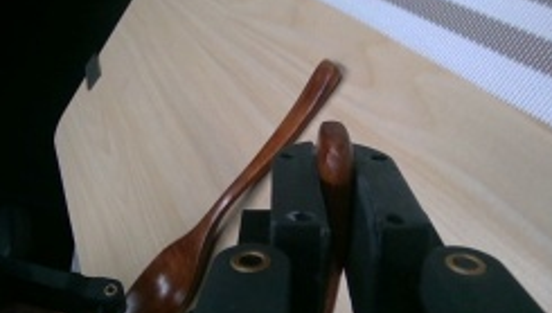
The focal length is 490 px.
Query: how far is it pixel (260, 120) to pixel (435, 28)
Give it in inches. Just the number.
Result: 4.2
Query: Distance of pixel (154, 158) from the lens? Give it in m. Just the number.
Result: 0.347
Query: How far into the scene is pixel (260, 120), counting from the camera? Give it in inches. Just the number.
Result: 10.8
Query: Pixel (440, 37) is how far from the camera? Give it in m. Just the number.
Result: 0.207
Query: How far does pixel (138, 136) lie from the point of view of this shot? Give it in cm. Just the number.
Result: 37.6
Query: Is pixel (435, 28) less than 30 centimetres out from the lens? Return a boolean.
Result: true
